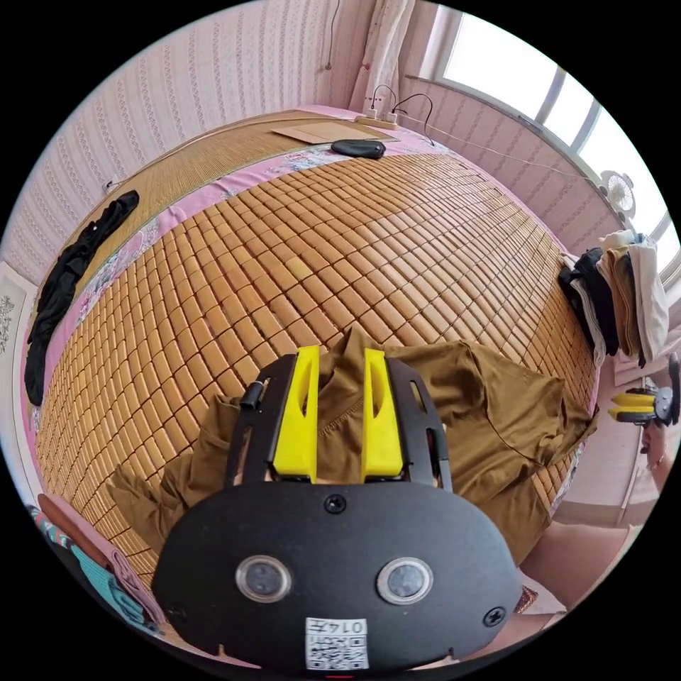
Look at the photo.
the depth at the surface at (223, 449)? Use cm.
17.7 centimeters

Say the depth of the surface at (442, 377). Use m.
0.229 meters

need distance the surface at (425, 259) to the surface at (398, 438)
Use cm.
30.6 centimeters

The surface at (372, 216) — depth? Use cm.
31.2 centimeters

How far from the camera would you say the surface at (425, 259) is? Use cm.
29.1 centimeters

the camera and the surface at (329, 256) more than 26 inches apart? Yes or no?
No

